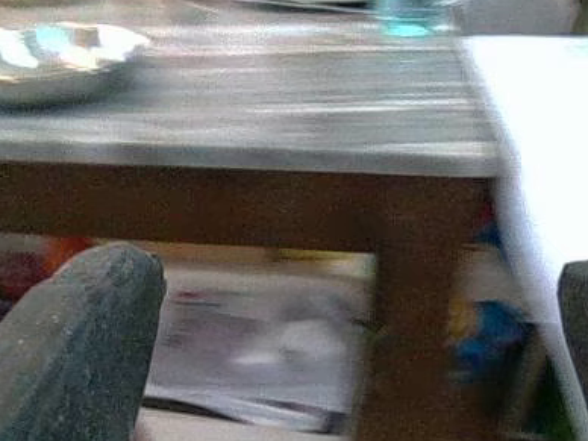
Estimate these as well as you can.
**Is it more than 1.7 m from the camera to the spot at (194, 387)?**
no

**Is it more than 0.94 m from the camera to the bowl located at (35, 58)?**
no

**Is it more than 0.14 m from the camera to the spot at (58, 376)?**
no

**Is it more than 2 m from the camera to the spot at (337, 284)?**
no

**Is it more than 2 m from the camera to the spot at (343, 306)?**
no

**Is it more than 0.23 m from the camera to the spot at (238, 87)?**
yes

